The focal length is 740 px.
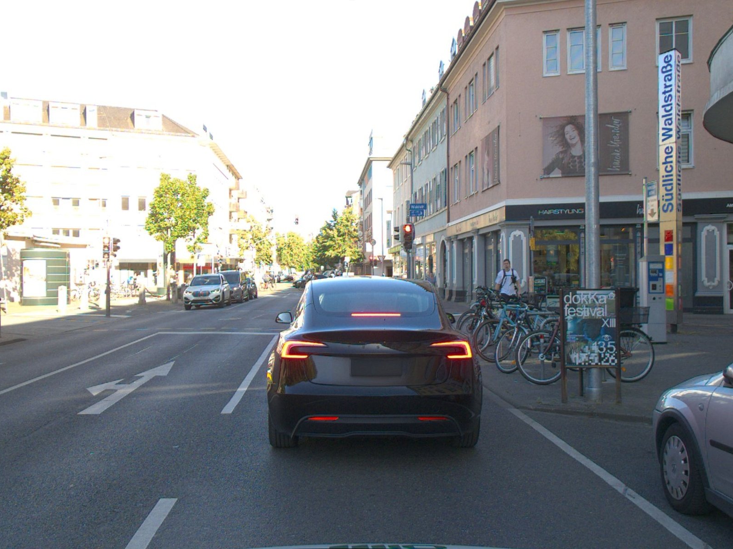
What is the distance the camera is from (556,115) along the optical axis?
2699cm

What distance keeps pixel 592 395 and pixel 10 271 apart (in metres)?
39.7

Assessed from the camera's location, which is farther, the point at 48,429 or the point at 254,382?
the point at 254,382

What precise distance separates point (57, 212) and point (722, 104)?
77.5 metres

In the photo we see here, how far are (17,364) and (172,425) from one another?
7357mm

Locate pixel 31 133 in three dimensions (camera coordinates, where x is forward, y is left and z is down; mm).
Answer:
(76304, 34919, -14078)

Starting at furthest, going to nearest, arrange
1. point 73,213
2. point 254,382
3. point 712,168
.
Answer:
point 73,213, point 712,168, point 254,382

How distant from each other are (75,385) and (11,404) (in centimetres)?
141

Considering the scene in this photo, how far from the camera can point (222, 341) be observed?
53.5ft

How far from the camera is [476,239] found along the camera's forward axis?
32761 mm

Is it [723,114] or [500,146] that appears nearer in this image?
[723,114]

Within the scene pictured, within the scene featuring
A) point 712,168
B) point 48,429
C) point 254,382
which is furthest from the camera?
point 712,168

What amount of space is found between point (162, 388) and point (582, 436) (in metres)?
5.46

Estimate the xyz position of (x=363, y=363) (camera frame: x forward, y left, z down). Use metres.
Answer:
(5.74, 0.02, 0.66)

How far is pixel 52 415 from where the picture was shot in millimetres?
7856

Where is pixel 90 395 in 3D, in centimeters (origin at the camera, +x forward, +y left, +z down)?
(920, 346, 144)

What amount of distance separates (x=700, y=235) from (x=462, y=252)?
44.7 feet

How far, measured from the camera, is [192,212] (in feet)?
145

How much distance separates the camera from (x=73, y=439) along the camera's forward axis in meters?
6.78

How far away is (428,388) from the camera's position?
18.7ft

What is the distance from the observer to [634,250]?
87.6 feet

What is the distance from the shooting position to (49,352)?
15.2 m

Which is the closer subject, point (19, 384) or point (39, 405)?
point (39, 405)
